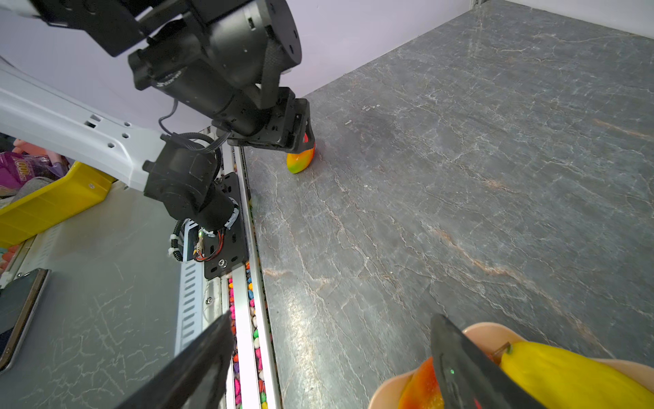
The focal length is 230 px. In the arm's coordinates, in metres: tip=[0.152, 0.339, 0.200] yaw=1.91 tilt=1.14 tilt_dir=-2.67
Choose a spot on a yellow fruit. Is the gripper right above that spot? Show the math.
Yellow fruit: pixel (566, 379)
Going straight down, the gripper lands at: (378, 360)
Gap right in the image ≈ 0.118 m
Gap up in the image ≈ -0.017 m
Image right, in the arm's axes = (cos(yaw), sin(yaw)) = (cos(1.91), sin(1.91)) = (-0.333, 0.943)
Image up, in the arm's axes = (-sin(yaw), cos(yaw)) = (-0.943, -0.333)
Move = gap right · image right + gap up · image up = 0.118 · (-0.333, 0.943) + (-0.017) · (-0.943, -0.333) = (-0.023, 0.117) m
New position = tip + move = (0.152, 0.339) + (-0.023, 0.117) = (0.129, 0.456) m
Distance to move = √((-0.023)² + 0.117²) = 0.119 m
Lined up (within 0.02 m)? 0.119 ≥ 0.02, so no
